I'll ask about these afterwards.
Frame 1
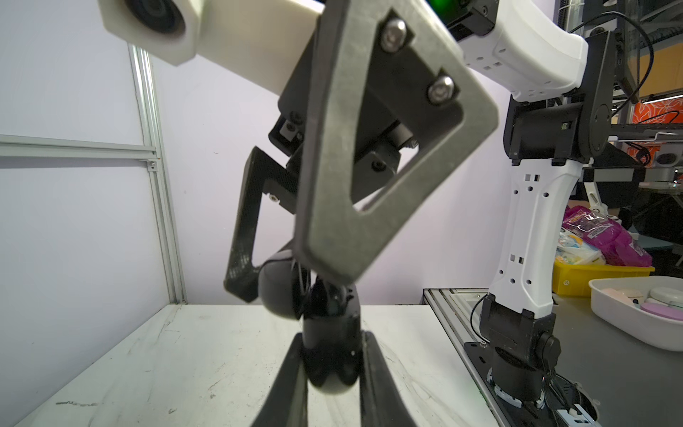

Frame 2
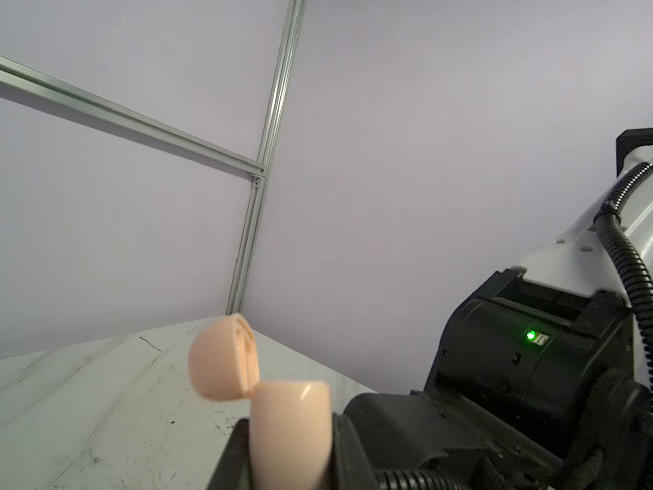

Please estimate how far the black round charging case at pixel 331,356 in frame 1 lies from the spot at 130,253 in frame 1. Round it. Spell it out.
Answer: Twenty-eight inches
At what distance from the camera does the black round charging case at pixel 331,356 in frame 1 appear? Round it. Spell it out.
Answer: Three inches
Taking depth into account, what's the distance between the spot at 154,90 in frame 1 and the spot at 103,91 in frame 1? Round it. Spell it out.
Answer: Five inches
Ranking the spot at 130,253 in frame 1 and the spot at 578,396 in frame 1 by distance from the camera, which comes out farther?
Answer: The spot at 130,253 in frame 1
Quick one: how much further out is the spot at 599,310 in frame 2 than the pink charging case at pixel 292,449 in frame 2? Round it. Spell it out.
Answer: Four inches
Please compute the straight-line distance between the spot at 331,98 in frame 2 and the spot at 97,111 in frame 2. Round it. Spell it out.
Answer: Twenty-one inches
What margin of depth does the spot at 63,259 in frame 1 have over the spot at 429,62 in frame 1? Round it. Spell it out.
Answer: Fifteen inches
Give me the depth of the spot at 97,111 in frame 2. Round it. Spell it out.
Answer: Twenty inches
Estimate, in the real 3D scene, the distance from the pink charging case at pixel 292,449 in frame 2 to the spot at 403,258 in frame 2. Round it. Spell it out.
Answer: Twenty-nine inches
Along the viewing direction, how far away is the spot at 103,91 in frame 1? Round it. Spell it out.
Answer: Twenty inches
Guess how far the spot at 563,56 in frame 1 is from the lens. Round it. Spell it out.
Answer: Nine inches
